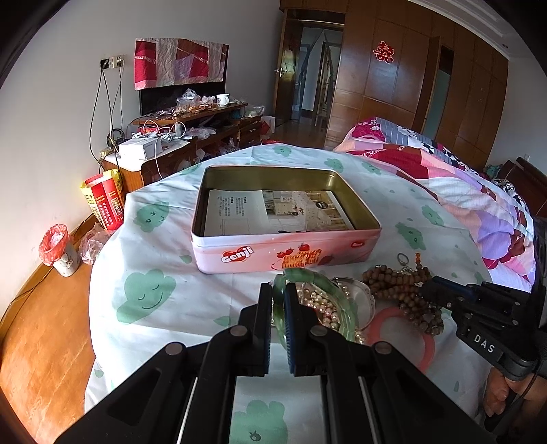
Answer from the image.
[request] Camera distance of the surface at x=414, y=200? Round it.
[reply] 0.36 m
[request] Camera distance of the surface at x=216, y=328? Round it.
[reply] 0.15 m
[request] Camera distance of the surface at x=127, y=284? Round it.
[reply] 0.16 m
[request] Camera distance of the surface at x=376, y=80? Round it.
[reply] 1.99 m
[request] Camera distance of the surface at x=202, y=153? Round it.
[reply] 1.37 m
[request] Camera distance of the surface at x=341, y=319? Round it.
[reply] 0.12 m
